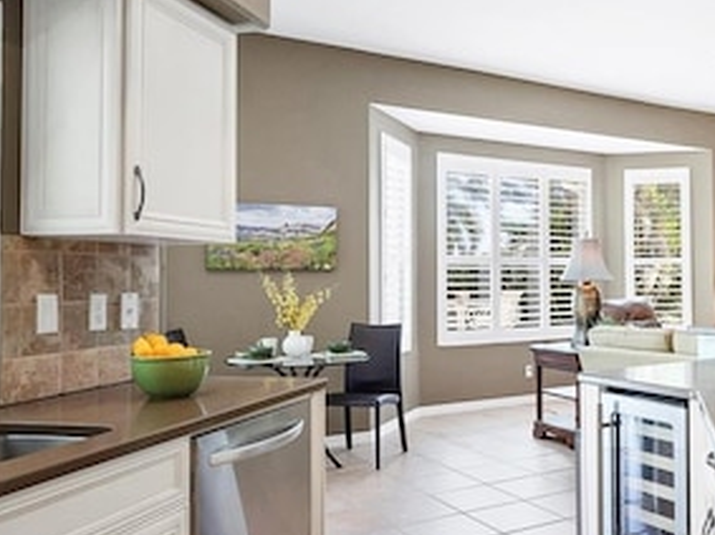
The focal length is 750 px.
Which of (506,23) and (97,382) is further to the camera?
(506,23)

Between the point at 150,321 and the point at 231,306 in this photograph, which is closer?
the point at 150,321

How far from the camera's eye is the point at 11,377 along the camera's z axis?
7.60ft

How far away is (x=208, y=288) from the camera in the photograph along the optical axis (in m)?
5.38

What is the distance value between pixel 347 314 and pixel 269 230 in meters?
0.85

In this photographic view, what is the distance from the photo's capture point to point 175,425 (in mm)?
1915

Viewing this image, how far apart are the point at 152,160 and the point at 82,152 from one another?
0.19m

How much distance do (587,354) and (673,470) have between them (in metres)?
2.85

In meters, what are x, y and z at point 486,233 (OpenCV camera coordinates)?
(1.28, -0.33, 7.17)

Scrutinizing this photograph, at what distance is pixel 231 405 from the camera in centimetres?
218

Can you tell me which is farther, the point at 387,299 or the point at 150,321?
the point at 387,299

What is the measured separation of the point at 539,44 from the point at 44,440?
4.55 metres

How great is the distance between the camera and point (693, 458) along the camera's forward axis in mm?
2046

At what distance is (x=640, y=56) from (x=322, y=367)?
135 inches

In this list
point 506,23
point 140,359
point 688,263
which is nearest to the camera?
point 140,359

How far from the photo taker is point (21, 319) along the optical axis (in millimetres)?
2362

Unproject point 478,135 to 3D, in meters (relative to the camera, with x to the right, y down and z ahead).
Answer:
(1.17, -1.25, 6.96)

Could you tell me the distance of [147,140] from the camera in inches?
93.8

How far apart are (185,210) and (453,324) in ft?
15.3

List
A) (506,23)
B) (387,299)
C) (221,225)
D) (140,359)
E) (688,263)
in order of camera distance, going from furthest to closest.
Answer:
(688,263), (387,299), (506,23), (221,225), (140,359)

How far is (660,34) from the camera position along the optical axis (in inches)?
198

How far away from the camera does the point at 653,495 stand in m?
2.23

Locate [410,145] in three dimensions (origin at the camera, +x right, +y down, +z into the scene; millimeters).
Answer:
(513, -1099, 6739)
